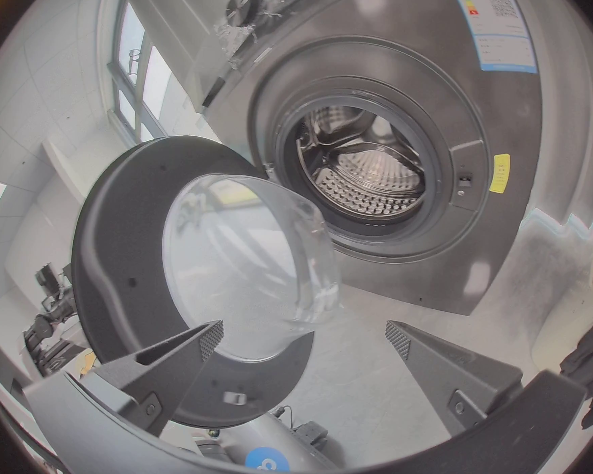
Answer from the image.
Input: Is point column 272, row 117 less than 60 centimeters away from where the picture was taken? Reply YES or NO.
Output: YES
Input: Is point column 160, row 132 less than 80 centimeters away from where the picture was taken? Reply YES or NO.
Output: NO
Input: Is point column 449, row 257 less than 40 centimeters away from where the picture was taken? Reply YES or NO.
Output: YES
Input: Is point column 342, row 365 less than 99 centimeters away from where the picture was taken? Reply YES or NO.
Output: YES
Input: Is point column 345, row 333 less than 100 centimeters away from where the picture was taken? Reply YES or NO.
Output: YES
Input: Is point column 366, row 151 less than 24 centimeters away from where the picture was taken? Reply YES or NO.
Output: NO
